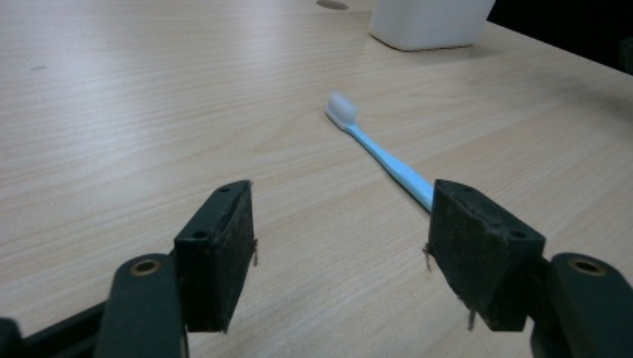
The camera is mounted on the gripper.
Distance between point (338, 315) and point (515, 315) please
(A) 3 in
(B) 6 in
(A)
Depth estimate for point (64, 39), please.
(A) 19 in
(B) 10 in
(B)
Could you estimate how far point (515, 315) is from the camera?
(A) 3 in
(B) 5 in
(A)
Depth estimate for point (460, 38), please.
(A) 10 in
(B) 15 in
(B)
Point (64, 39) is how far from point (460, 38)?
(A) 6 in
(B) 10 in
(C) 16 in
(C)
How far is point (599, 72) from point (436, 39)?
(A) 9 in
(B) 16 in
(A)
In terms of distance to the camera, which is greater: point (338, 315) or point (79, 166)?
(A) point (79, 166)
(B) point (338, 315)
(A)
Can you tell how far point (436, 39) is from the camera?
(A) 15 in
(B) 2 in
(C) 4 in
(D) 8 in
(A)
